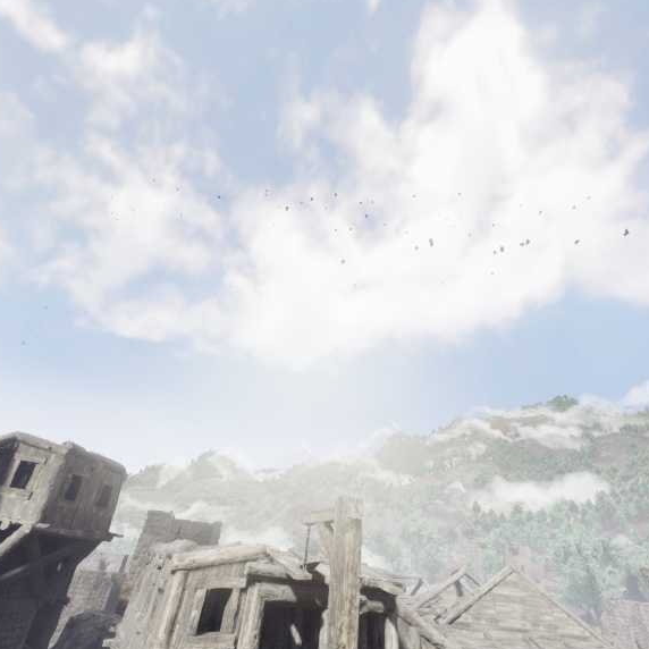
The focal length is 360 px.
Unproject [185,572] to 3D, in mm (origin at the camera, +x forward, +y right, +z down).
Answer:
(9135, -3578, 6461)

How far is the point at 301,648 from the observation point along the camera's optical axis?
11005mm

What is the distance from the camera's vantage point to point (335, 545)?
4675 millimetres

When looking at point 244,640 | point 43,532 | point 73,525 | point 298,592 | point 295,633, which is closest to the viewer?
point 244,640

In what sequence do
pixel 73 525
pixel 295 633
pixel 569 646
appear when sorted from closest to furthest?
pixel 295 633 < pixel 73 525 < pixel 569 646

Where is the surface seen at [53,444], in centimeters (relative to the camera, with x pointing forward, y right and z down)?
(1464, -1094, 495)

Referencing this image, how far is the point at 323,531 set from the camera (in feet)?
17.0

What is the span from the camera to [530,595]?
19.2m

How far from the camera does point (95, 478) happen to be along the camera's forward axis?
53.1 feet

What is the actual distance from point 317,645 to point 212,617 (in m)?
3.75

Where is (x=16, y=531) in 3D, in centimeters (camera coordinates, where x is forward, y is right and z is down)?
(1280, -1100, 749)

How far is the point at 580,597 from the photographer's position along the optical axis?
51013mm

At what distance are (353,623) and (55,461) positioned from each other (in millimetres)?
14949

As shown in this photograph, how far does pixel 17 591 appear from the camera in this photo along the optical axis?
14664mm

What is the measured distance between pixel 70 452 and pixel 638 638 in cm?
6173

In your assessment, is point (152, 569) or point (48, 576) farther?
point (48, 576)

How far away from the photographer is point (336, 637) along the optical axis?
158 inches

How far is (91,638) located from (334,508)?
2382 centimetres

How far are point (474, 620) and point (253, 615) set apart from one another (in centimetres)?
1611

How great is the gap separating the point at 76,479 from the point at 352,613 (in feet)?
52.2

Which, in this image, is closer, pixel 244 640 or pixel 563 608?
pixel 244 640

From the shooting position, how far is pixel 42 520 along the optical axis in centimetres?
1332
